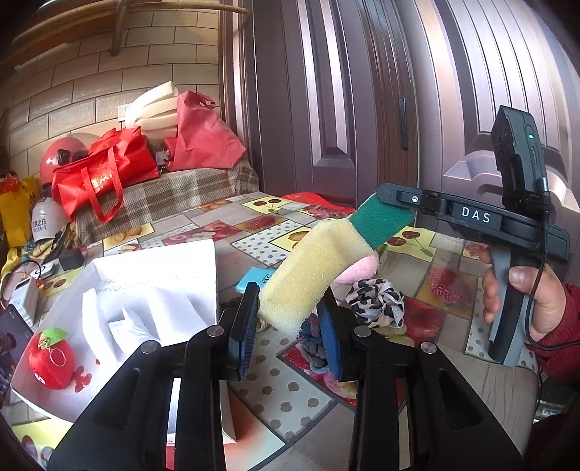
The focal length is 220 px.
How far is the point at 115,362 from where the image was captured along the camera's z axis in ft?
0.481

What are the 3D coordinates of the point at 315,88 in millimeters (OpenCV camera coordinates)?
(117, -619, 777)

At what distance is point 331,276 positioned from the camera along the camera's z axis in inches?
3.54

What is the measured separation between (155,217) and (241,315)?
0.761 metres

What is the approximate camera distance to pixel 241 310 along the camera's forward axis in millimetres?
88

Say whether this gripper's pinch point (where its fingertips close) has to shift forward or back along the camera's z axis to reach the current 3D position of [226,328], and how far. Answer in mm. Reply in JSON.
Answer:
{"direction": "back", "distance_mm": 50}

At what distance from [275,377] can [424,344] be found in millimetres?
144

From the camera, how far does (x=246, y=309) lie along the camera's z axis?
0.089 m

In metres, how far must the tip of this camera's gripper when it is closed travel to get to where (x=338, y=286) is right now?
0.171

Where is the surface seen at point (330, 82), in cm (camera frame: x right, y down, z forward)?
(17.0, -61.0, 71.5)

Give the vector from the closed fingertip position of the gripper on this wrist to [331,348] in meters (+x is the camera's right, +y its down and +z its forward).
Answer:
(0.017, 0.009, -0.052)

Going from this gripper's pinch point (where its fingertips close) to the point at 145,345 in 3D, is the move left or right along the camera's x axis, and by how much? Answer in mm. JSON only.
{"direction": "left", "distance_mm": 52}

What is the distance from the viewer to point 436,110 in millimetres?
471

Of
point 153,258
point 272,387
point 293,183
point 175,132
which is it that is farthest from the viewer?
point 293,183

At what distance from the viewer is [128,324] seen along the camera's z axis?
163 millimetres

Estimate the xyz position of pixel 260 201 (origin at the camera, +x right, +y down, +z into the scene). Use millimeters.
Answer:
(-83, -112, 687)

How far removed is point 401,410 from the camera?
0.118 m

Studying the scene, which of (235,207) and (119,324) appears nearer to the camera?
(119,324)

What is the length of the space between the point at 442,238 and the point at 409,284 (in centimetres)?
18.6

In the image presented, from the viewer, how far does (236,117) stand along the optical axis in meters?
0.897

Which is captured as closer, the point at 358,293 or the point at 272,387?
the point at 272,387

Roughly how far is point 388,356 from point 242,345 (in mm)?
52

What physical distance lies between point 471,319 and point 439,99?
2.019 ft

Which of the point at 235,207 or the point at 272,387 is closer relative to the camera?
the point at 272,387

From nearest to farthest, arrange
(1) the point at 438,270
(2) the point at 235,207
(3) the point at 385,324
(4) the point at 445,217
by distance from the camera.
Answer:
(4) the point at 445,217 → (3) the point at 385,324 → (1) the point at 438,270 → (2) the point at 235,207

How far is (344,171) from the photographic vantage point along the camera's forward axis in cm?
82.0

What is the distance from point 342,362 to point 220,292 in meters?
0.249
